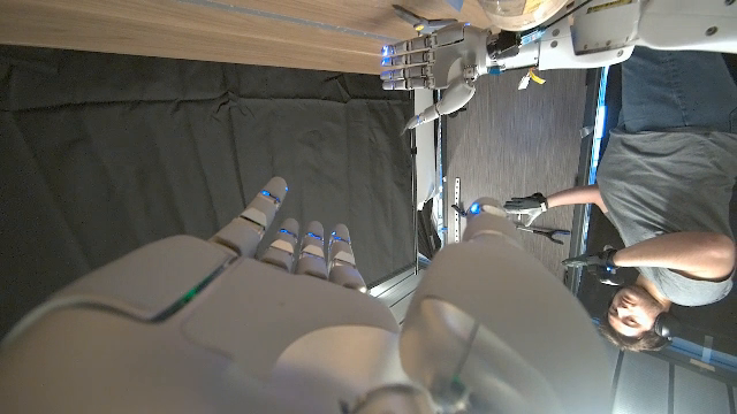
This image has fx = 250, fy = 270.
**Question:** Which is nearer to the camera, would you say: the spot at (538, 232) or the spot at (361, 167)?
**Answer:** The spot at (361, 167).

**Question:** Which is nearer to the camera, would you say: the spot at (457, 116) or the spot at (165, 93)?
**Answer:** The spot at (165, 93).

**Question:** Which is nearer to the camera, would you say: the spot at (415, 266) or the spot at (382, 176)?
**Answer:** The spot at (382, 176).

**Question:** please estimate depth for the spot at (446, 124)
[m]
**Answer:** 2.19 meters.

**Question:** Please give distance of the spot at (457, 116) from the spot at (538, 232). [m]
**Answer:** 1.04 meters.

